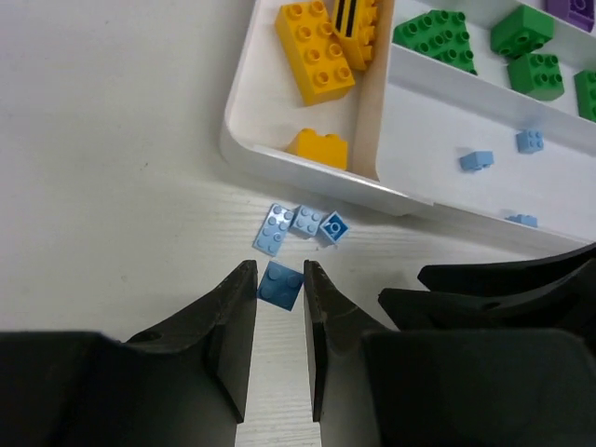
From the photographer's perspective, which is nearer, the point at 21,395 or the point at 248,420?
the point at 21,395

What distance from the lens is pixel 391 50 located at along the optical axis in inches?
9.64

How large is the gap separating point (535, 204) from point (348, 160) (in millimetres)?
172

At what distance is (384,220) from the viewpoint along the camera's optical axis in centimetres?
26.1

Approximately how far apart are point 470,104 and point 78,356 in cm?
31.9

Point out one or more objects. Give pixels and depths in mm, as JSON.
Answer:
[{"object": "blue lego", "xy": [280, 286], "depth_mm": 155}]

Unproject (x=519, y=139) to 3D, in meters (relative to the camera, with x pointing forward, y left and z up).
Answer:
(0.303, -0.184, 0.075)

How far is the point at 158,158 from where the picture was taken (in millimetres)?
222

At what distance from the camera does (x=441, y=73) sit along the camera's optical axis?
0.260 metres

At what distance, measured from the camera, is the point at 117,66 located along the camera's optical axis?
22.3 centimetres

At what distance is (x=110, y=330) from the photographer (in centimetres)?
20.2

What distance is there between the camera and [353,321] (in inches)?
3.34

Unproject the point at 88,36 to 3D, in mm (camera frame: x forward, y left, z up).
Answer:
(220, 130, 117)

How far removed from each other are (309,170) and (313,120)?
0.062 meters

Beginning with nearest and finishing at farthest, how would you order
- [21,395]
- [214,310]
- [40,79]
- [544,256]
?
[21,395]
[214,310]
[40,79]
[544,256]

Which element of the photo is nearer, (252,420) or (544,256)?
(252,420)

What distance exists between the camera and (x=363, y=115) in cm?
25.1

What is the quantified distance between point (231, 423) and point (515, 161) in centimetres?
30.6
